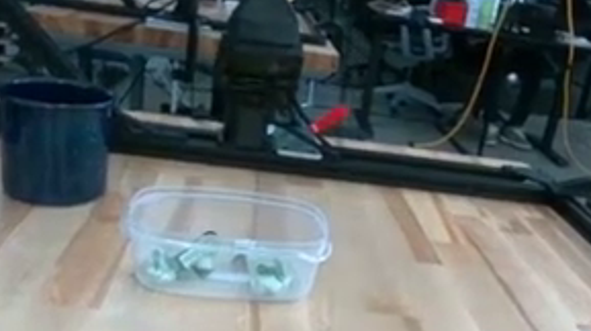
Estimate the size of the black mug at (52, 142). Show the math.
Real size ≈ 8.6 cm
Edges: (1, 142), (109, 142)
Apparent size = 109 - 1 = 108 px
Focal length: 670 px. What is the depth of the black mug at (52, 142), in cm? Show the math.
Depth = focal length × real size / apparent size = 670 × 8.6 / 108 = 53.4 cm
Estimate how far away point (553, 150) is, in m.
4.09
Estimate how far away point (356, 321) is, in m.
0.47
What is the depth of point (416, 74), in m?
3.70
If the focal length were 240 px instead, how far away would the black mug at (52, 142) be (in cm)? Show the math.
Depth = focal length × real size / apparent size = 240 × 8.6 / 108 = 19.1 cm
